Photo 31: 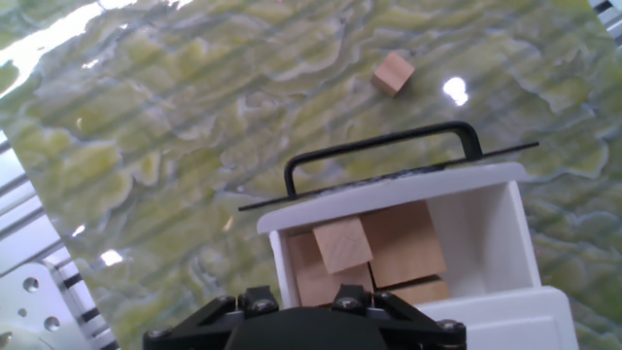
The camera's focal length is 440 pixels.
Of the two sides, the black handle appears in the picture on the right.
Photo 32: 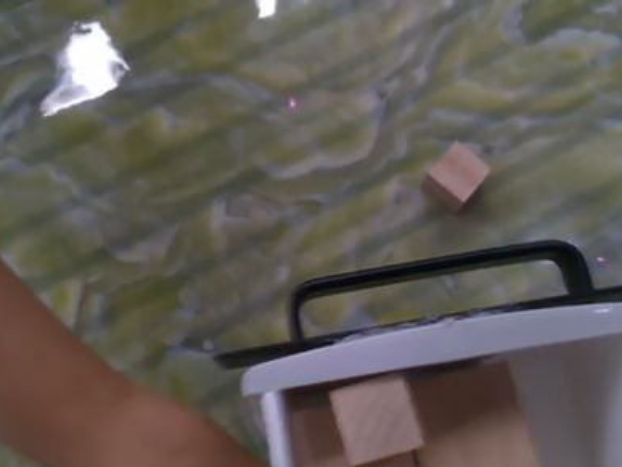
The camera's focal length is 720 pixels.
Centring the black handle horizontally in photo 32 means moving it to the left.
